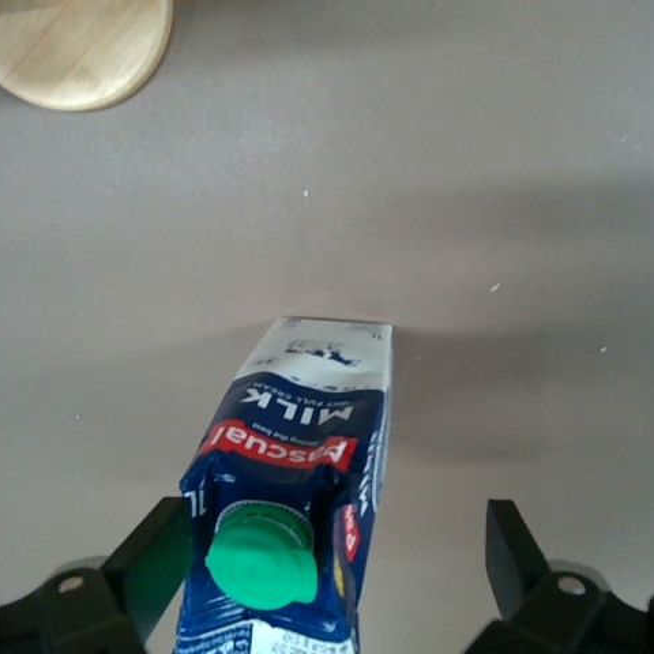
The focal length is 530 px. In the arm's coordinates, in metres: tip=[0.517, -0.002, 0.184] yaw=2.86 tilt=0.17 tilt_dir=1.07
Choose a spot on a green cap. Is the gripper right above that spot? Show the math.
Green cap: at (259, 559)
Going straight down, the gripper lands at: (338, 530)
Gap right in the picture: about -0.023 m
Gap up in the picture: about -0.004 m
Picture right, in the arm's axes = (cos(yaw), sin(yaw)) = (cos(2.86), sin(2.86)) = (-0.961, 0.278)
Picture up, in the arm's axes = (-sin(yaw), cos(yaw)) = (-0.278, -0.961)
Move = gap right * picture right + gap up * picture up = -0.023 * (-0.961, 0.278) + (-0.004) * (-0.278, -0.961) = (0.023, -0.003) m
New position = tip + move = (0.517, -0.002) + (0.023, -0.003) = (0.540, -0.005) m
Distance to move = sqrt(0.023^2 + (-0.003)^2) = 0.023 m
Lined up (within 0.02 m)? 0.023 >= 0.02, so no
